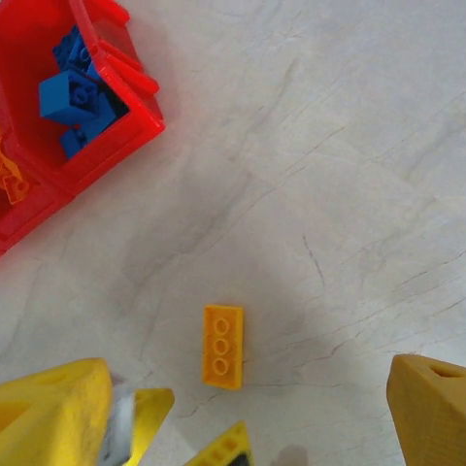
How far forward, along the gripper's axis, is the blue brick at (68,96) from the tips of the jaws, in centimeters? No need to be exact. It's 27cm.
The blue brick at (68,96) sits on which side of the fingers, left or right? Pretty sure it's left.
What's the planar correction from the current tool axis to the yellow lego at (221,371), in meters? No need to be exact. You'd move 0.02m to the left and 0.16m down.
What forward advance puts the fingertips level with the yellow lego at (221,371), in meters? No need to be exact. Estimated 0.16m.
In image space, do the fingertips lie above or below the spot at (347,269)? The fingertips appear below the spot at (347,269) in the picture.
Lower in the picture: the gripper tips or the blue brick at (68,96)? In the picture, the gripper tips appear lower than the blue brick at (68,96).
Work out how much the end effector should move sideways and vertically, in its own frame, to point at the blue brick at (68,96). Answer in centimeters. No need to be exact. The gripper should go 15cm to the left and 4cm up.
